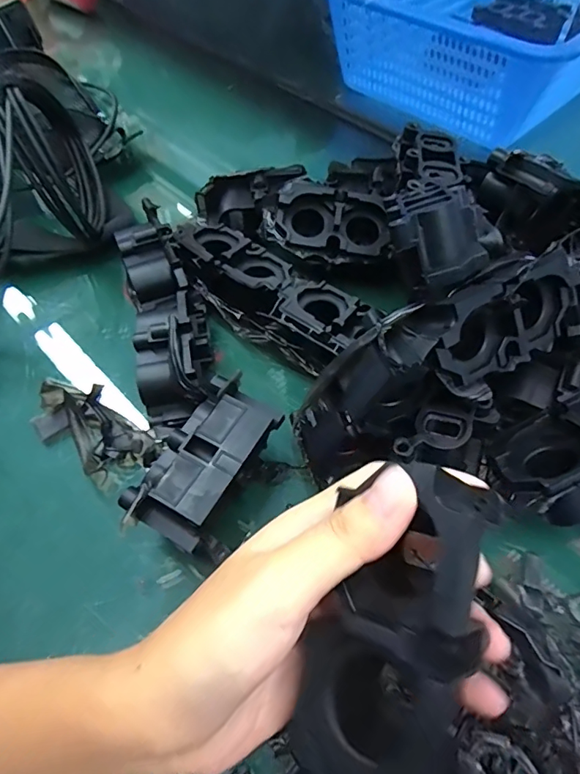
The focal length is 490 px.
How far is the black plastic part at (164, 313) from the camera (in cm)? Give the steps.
Endpoints: (147, 198), (180, 427)
True size ≈ 17.8 cm
Size in pixels = √((180 − 147)² + (427 − 198)²) = 231 px
Distance from the camera = focal length × true size ÷ size in pixels = 490 × 17.8 ÷ 231 = 37.8 cm
